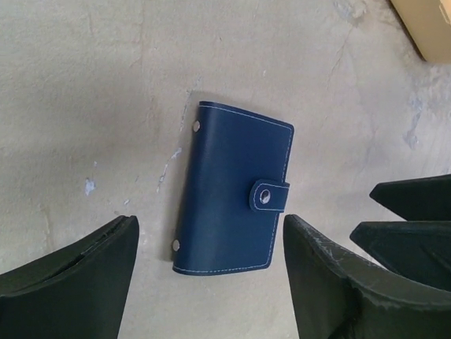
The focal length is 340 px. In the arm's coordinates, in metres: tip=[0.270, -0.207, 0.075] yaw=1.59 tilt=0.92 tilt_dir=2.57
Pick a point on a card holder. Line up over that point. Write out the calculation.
Card holder: pixel (237, 188)
Spot straight below the gripper: (149, 198)
Gap right in the picture ≈ 0.052 m
Gap up in the picture ≈ 0.004 m
Picture right, in the arm's axes = (cos(yaw), sin(yaw)) = (cos(1.59), sin(1.59)) = (-0.019, 1.000)
Picture up, in the arm's axes = (-sin(yaw), cos(yaw)) = (-1.000, -0.019)
Move = gap right × picture right + gap up × picture up = 0.052 × (-0.019, 1.000) + 0.004 × (-1.000, -0.019) = (-0.005, 0.052) m
Goal = tip + move = (0.270, -0.207) + (-0.005, 0.052) = (0.265, -0.155) m
Distance to move = √((-0.005)² + 0.052²) = 0.052 m
Lined up before the move (within 0.02 m)? 0.052 ≥ 0.02, so no
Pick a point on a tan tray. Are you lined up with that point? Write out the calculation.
Tan tray: pixel (429, 0)
Spot straight below the gripper: (149, 198)
Gap right in the picture ≈ 0.237 m
Gap up in the picture ≈ 0.151 m
Picture right, in the arm's axes = (cos(yaw), sin(yaw)) = (cos(1.59), sin(1.59)) = (-0.019, 1.000)
Picture up, in the arm's axes = (-sin(yaw), cos(yaw)) = (-1.000, -0.019)
Move = gap right × picture right + gap up × picture up = 0.237 × (-0.019, 1.000) + 0.151 × (-1.000, -0.019) = (-0.156, 0.234) m
Goal = tip + move = (0.270, -0.207) + (-0.156, 0.234) = (0.114, 0.027) m
Distance to move = √((-0.156)² + 0.234²) = 0.281 m
Lined up (within 0.02 m)? 0.281 ≥ 0.02, so no
